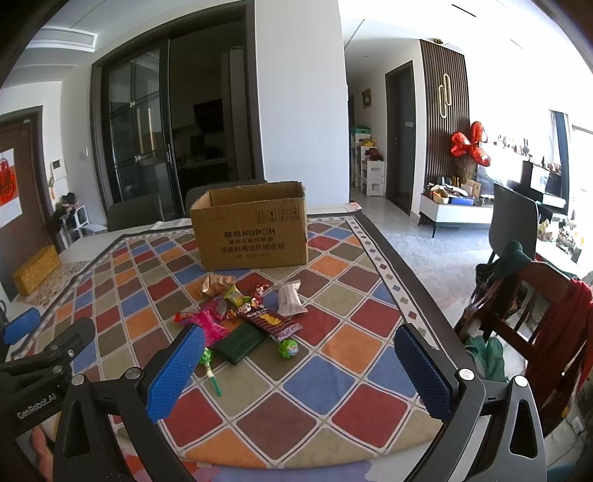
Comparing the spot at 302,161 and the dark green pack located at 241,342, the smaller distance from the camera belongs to the dark green pack located at 241,342.
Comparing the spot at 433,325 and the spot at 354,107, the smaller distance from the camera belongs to the spot at 433,325.
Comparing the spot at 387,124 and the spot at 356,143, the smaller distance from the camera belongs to the spot at 387,124.
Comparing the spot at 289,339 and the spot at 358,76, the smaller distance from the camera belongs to the spot at 289,339.
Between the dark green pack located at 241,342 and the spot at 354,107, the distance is five hundred twenty-three centimetres.
